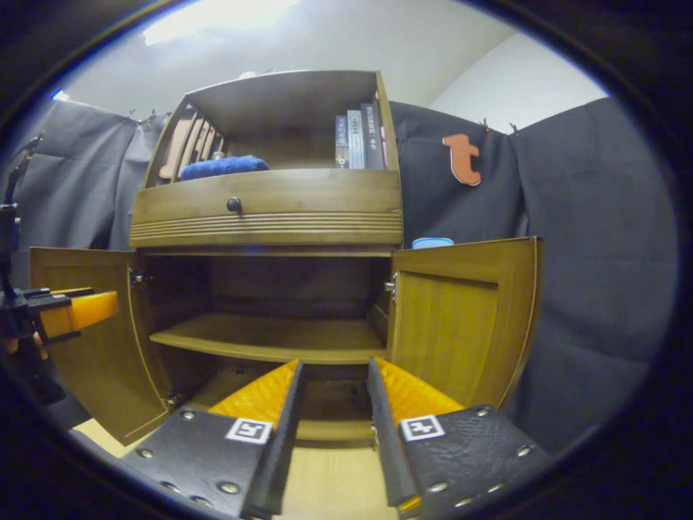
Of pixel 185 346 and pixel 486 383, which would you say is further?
pixel 185 346

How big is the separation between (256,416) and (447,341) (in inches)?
7.49

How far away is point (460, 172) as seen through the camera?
0.90m

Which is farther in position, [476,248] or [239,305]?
[239,305]

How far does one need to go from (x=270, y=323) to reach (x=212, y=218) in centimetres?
31.5

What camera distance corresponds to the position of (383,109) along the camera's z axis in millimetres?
449

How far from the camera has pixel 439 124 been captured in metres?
0.91

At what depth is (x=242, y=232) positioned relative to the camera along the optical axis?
13.39 inches

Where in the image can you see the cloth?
(586, 238)

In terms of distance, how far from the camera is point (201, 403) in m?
0.42

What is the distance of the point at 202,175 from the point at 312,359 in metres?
0.46

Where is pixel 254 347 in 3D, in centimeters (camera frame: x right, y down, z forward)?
(-16.9, 18.5, 37.9)

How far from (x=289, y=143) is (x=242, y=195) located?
615 mm

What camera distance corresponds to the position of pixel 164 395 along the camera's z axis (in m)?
0.34

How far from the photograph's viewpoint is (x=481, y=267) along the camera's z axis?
0.16m

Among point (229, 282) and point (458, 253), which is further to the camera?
point (229, 282)

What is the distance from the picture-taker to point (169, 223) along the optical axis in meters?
0.34

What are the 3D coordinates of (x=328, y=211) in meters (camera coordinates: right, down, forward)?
(-0.027, -0.086, 0.355)
